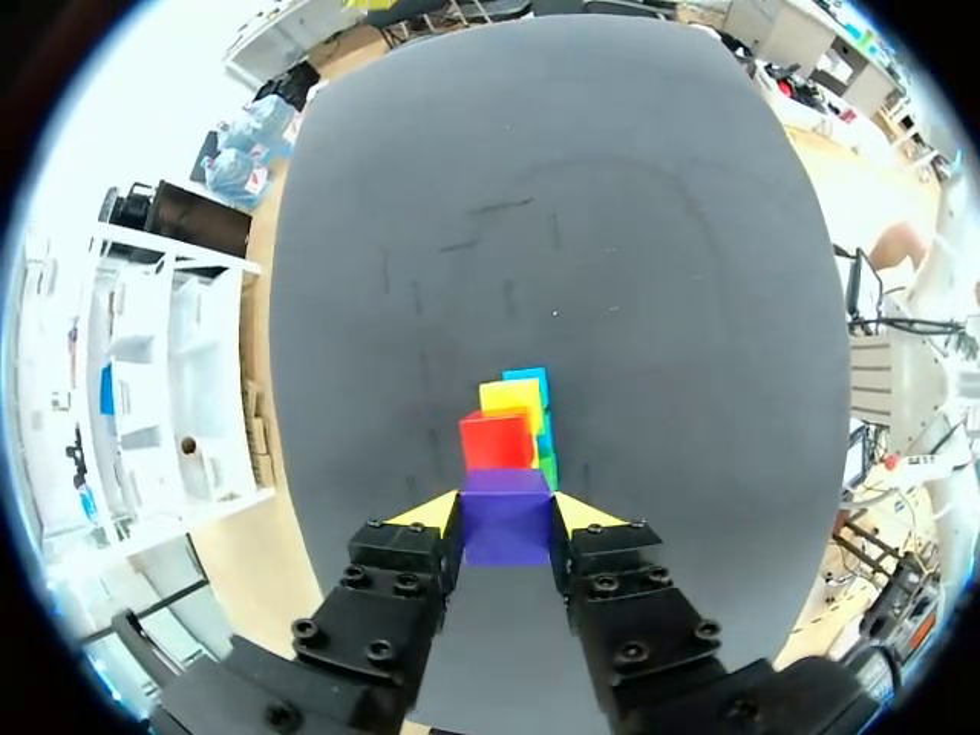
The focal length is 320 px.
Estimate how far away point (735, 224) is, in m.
0.23
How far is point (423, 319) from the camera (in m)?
0.28
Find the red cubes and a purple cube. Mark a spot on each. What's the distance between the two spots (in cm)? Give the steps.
Red cubes: at (496, 440), depth ~ 15.1 cm
Purple cube: at (506, 530), depth ~ 10.1 cm
Difference in the image plane ~ 2.2 cm
Depth difference = 15.1 - 10.1 = 5.0 cm
Distance = sqrt(difference in the image plane**2 + depth difference**2) = sqrt(2.2**2 + 5.0**2) = 5.5 cm
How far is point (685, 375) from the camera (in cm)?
24.2
